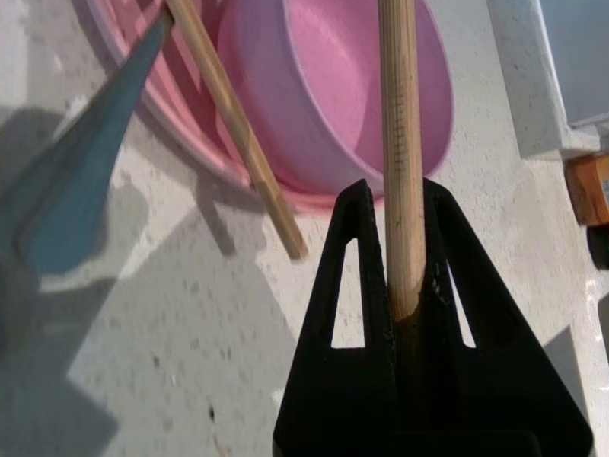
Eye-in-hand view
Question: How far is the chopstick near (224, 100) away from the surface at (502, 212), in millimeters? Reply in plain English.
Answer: I'd say 284 mm.

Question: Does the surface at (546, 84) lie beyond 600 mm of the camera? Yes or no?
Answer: No

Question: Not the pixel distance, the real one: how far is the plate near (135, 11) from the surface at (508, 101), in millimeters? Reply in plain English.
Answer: Straight line: 358 mm.

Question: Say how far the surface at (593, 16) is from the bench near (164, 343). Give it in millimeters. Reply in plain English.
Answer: Roughly 424 mm in a straight line.

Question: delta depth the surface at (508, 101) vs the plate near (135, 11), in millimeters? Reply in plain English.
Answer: Approximately 260 mm.

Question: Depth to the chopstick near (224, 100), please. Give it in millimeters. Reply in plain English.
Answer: Approximately 170 mm.

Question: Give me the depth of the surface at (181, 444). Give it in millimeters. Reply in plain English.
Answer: I'd say 162 mm.

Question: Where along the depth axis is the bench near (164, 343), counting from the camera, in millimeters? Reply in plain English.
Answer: Depth: 169 mm.

